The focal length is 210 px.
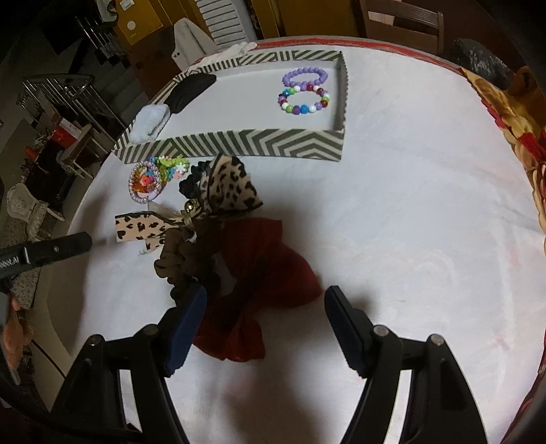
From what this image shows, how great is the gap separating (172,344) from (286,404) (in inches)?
4.08

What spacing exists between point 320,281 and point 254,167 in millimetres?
124

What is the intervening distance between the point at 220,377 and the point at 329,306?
102 mm

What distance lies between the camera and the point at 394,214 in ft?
0.48

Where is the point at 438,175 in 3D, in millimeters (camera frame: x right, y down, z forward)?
(173, -57, 147)

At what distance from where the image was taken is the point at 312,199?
6.64 inches

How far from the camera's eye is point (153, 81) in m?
0.79

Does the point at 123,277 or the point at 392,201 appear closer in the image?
the point at 392,201

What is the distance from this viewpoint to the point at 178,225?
171mm

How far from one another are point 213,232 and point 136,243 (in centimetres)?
10.9

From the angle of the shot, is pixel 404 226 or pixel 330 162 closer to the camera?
pixel 404 226

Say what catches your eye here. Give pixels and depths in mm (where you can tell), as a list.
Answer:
- pale blue scrunchie (149, 123): 260 mm
- leopard-print bow (225, 191): 155 mm
- purple bead bracelet (305, 76)
- red scrunchie (259, 273): 139 mm
- multicolour bead bracelet (303, 101)
- striped tray (238, 145): 191 mm

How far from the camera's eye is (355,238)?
148 millimetres

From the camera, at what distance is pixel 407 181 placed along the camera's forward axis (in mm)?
153

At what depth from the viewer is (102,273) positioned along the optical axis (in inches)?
7.90

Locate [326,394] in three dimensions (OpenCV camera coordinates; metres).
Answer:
(0.043, 0.112, 0.108)

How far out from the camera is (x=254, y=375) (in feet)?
0.41

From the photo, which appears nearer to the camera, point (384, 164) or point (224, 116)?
point (384, 164)
